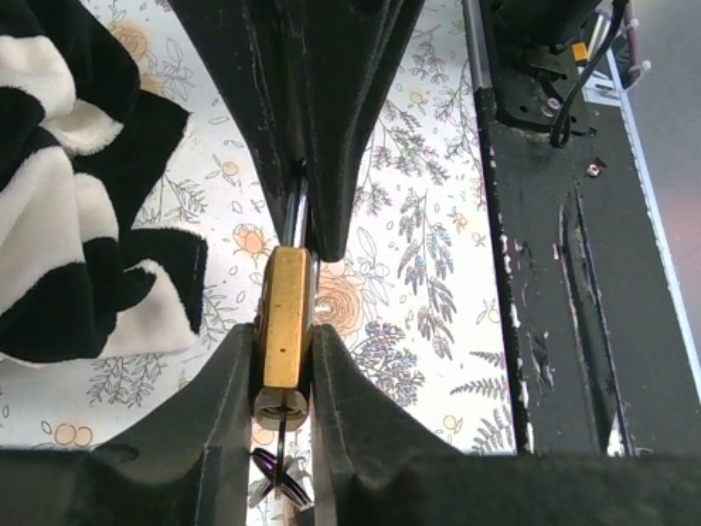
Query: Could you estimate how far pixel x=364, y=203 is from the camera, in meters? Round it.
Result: 0.37 m.
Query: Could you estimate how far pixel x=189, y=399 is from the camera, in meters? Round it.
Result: 0.09 m.
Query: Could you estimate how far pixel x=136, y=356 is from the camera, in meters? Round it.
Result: 0.29 m.
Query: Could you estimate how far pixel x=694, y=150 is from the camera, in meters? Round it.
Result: 0.49 m.
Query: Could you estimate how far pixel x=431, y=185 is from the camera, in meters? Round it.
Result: 0.40 m.
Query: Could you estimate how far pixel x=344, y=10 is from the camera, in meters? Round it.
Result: 0.11 m.
